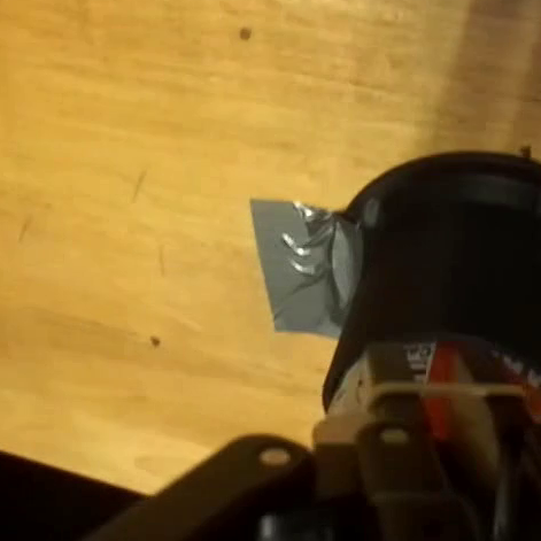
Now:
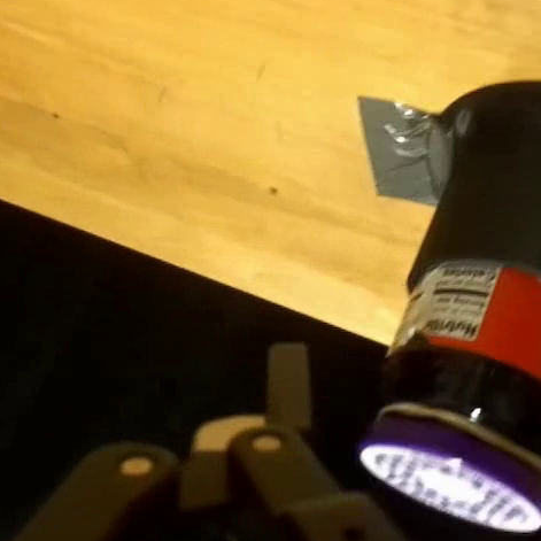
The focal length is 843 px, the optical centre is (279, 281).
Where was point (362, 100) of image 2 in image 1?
[255, 204]
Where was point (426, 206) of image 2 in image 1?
[330, 338]
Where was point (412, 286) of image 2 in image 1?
[332, 392]
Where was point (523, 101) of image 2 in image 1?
[437, 176]
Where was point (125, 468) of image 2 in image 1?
on the gripper
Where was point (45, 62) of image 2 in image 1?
out of view
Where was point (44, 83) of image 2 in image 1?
out of view
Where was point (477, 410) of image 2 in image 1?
hidden
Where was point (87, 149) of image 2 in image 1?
out of view
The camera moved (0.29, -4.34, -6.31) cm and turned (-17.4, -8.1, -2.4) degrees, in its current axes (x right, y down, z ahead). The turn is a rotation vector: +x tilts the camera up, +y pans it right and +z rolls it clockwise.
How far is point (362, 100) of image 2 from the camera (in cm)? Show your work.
Match in image 1: (255, 204)
Lens distortion: small
Corrected for the turn = (255, 204) rotated by (17.4, 8.1, 2.4) degrees = (388, -70)
Disparity in y = -70 - 100 = -170 px
Pixels from centre = -70 - 281 = -351 px
Depth = (focal length × move down - pixels from centre × move ahead) / disparity = (843 × (-4.34) - (-351) × (-6.31)) / (-170) = (-3658.62 - 2214.81) / (-170) = -5873.43 / (-170) = 34.5 cm
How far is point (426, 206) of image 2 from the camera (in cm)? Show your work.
Match in image 1: (330, 338)
Lens distortion: small
Corrected for the turn = (330, 338) rotated by (17.4, 8.1, 2.4) degrees = (458, 81)
Disparity in y = 81 - 206 = -125 px
Pixels from centre = 81 - 281 = -200 px
Depth = (focal length × move down - pixels from centre × move ahead) / disparity = (843 × (-4.34) - (-200) × (-6.31)) / (-125) = (-3658.62 - 1262) / (-125) = -4920.62 / (-125) = 39.4 cm
